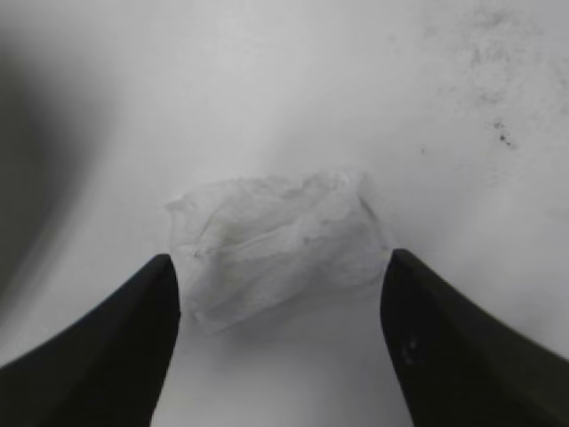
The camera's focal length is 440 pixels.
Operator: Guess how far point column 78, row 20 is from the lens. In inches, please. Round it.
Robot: 6 inches.
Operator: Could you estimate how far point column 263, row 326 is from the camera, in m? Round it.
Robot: 0.17 metres.
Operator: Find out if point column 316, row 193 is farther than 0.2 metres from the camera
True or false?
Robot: False.
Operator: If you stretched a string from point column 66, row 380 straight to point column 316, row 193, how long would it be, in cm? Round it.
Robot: 10 centimetres.
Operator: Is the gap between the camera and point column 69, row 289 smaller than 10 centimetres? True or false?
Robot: False.
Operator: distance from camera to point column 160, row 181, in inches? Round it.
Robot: 6 inches.
